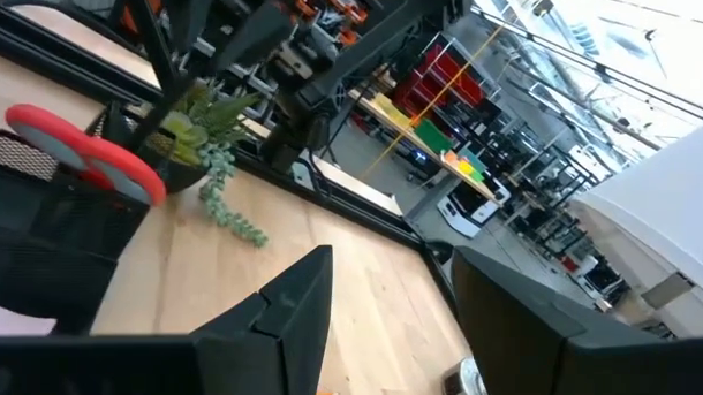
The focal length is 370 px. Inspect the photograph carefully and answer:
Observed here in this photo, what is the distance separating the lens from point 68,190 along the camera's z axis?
214 mm

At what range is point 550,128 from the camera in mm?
4875

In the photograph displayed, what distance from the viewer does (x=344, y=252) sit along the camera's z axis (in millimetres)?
560

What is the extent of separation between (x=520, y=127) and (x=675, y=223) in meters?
4.999

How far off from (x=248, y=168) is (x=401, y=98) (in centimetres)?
429.8

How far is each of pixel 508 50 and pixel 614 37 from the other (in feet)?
3.875

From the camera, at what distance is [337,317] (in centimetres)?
43.7

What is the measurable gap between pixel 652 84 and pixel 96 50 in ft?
18.088

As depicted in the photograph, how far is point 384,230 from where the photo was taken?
70.2 cm

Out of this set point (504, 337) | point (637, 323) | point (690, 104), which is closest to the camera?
point (504, 337)

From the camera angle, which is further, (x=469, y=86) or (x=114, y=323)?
(x=469, y=86)

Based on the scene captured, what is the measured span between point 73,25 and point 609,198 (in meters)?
0.675

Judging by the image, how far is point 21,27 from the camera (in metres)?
0.411

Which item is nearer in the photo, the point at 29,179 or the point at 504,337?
the point at 504,337

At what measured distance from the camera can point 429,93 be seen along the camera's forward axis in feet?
15.080

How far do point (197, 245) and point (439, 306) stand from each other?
43.0 centimetres

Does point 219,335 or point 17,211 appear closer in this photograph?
point 219,335

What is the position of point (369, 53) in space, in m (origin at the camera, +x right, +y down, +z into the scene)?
(0.025, -0.200, 0.515)

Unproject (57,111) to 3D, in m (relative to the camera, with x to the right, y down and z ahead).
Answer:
(-0.302, -0.088, 0.380)

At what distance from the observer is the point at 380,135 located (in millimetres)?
4992

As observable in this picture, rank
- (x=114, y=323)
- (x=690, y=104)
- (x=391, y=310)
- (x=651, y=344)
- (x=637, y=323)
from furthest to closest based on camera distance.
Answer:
(x=690, y=104) > (x=391, y=310) > (x=637, y=323) > (x=114, y=323) > (x=651, y=344)

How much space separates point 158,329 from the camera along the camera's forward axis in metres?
0.283

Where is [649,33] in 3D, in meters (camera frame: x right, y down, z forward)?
(3.368, -1.848, 4.112)
